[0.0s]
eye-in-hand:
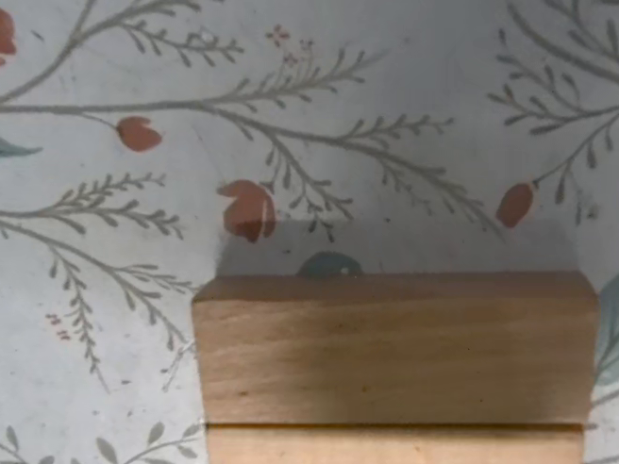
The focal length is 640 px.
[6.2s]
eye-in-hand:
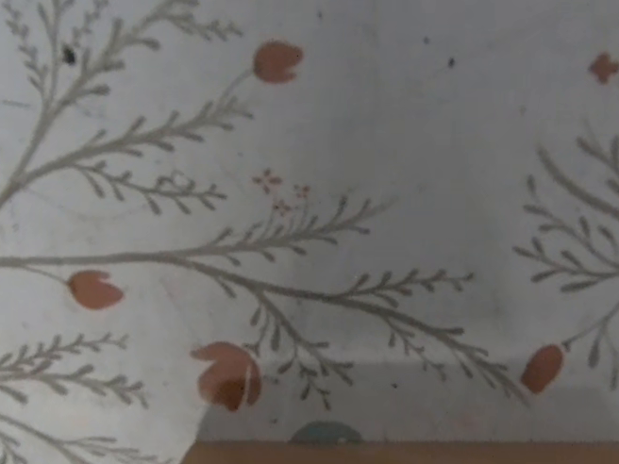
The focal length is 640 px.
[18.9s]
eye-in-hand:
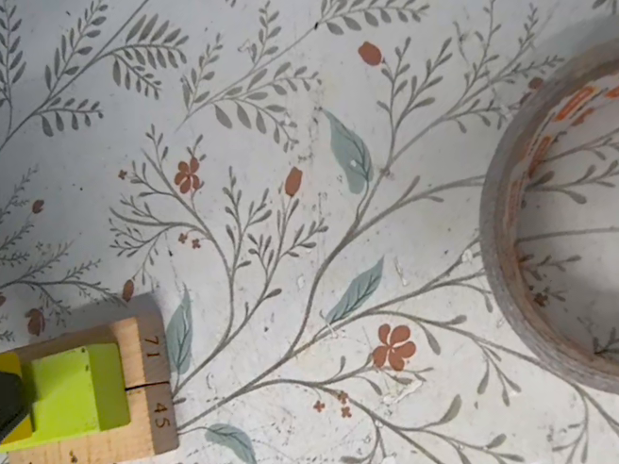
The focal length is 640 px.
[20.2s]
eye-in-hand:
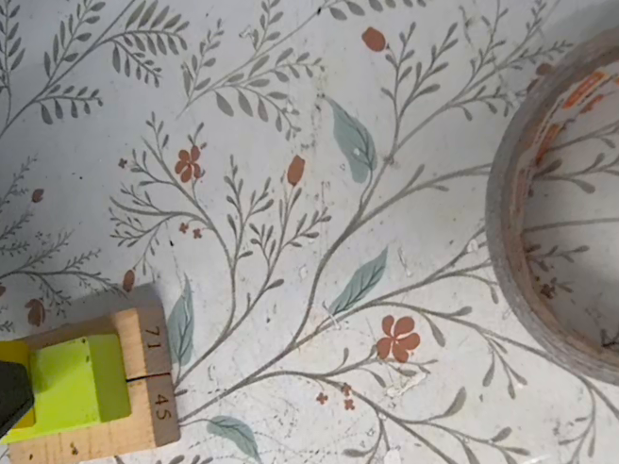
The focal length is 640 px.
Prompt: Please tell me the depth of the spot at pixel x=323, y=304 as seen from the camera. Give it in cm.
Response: 22.6 cm

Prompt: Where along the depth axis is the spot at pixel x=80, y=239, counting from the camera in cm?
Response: 28.4 cm

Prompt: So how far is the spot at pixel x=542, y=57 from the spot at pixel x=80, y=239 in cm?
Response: 19.6 cm

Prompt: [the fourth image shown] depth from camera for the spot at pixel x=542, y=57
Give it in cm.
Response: 19.7 cm

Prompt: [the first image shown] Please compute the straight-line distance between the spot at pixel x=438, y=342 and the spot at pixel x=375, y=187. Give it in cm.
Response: 3.1 cm

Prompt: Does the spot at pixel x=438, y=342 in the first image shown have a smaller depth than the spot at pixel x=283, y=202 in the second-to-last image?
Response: yes

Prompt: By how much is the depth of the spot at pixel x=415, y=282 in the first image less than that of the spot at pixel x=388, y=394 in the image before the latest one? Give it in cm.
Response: 9.1 cm

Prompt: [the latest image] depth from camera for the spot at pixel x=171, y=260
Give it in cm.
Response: 26.1 cm

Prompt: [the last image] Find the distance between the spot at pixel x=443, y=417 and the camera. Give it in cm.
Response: 20.0 cm

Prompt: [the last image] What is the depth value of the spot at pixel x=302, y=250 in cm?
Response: 23.2 cm

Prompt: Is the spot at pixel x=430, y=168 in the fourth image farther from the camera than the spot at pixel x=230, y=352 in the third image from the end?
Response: yes

